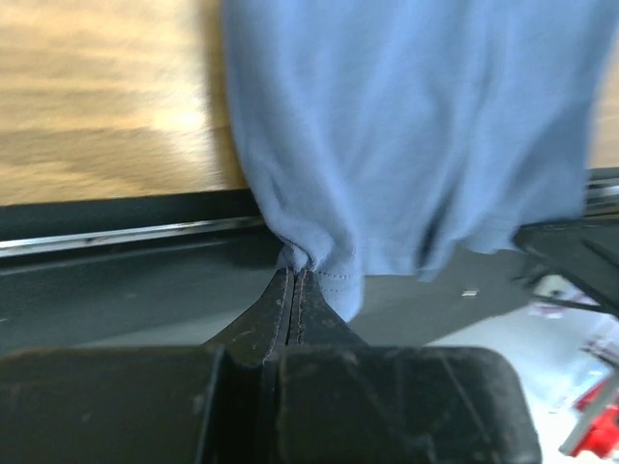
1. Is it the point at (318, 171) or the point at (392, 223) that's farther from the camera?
The point at (392, 223)
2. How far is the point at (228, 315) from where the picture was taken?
~18.3 centimeters
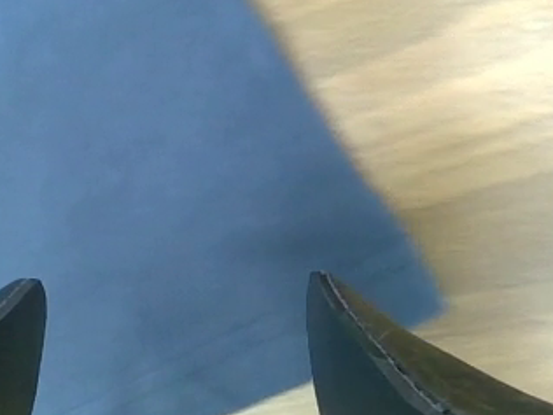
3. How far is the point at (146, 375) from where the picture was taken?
~22.5 centimeters
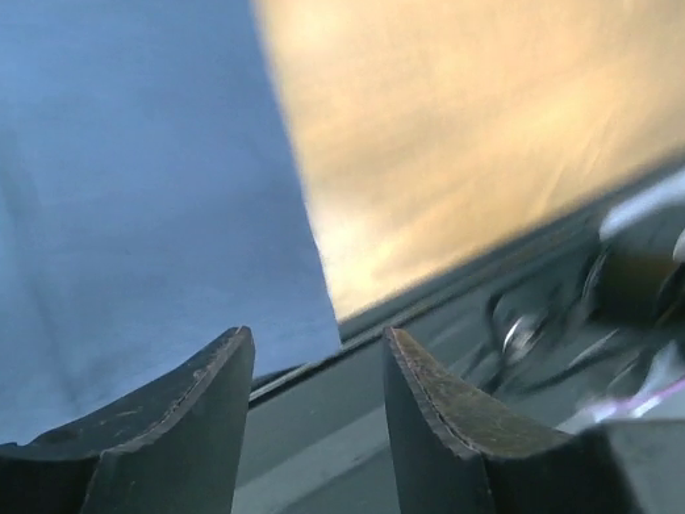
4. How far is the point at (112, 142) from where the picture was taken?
~23.5 centimeters
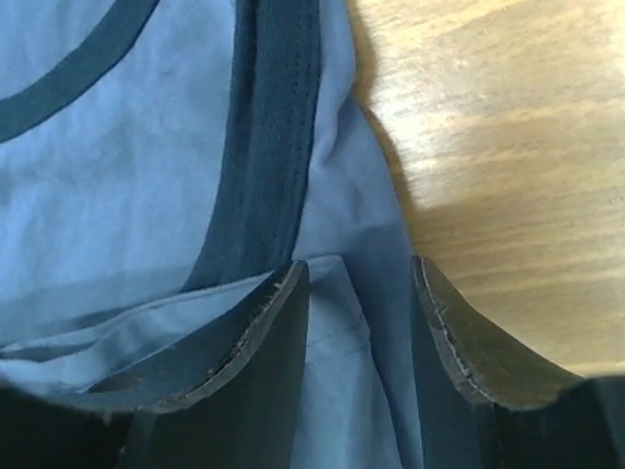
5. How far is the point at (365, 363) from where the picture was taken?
~16.7 centimeters
